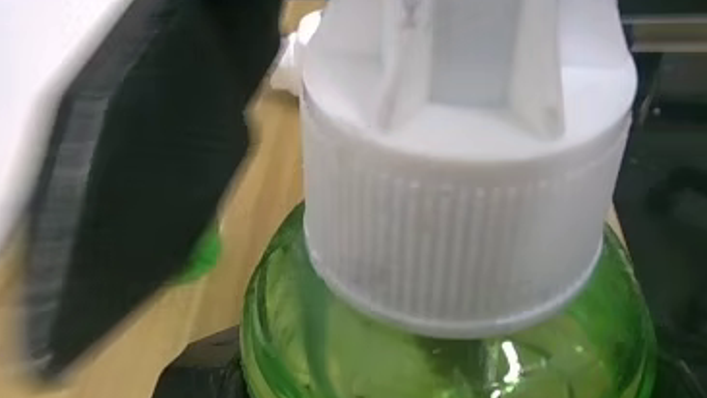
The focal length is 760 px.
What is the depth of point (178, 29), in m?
0.087
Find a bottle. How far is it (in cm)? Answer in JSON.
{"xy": [451, 337], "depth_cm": 6.1}
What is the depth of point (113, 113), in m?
0.077
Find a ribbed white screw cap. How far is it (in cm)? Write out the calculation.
Position in the image: (472, 78)
Edges: (304, 77), (634, 77)
Span in pixels = 634 - 304 = 330 px
True span ≈ 2.5 cm
Depth = focal length * true span / span in pixels = 760 * 2.5 / 330 = 5.8 cm
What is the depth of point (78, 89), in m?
0.077
